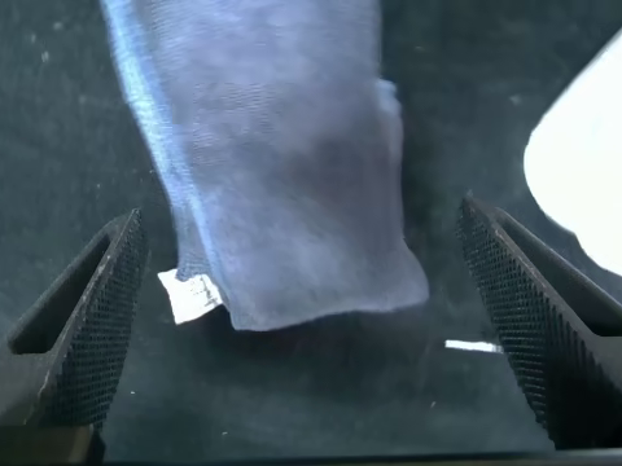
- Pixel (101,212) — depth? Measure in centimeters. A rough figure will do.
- ~17 centimeters
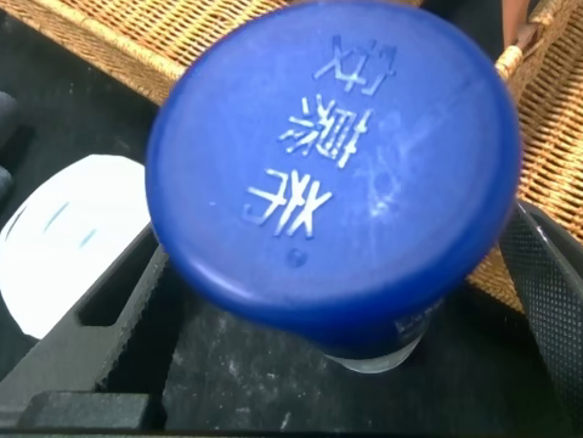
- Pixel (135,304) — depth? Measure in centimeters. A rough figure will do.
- ~9 centimeters
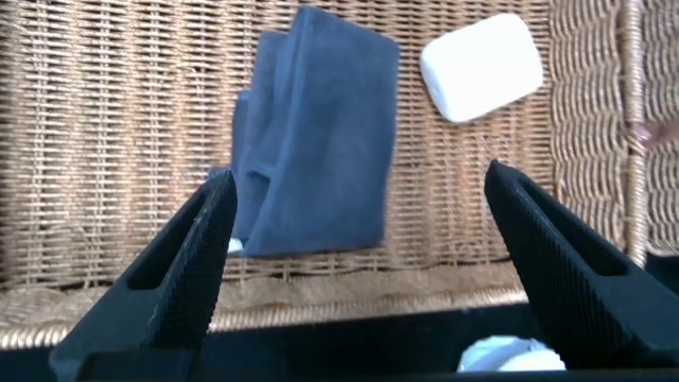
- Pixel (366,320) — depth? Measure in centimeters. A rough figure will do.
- ~24 centimeters
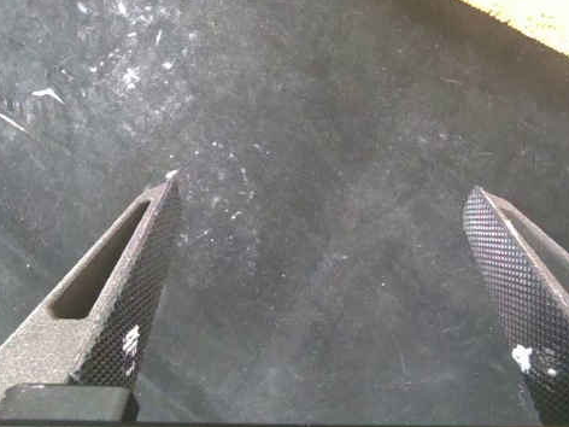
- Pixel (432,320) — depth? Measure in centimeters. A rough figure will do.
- ~25 centimeters
